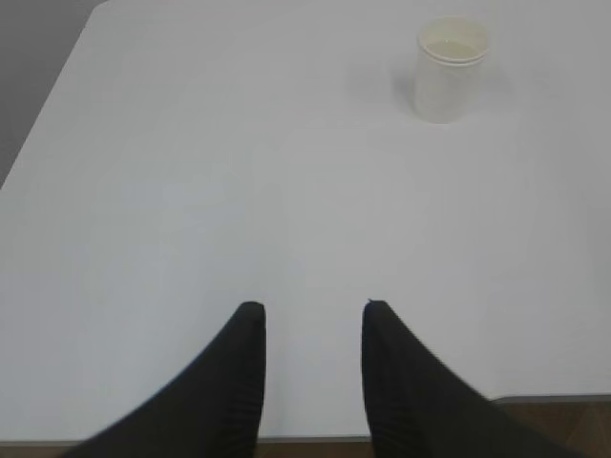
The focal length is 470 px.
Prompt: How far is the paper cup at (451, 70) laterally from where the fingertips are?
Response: right by 13.2 centimetres

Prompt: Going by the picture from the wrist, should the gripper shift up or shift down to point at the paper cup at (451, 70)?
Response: up

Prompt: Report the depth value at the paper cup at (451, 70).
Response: around 44.5 centimetres

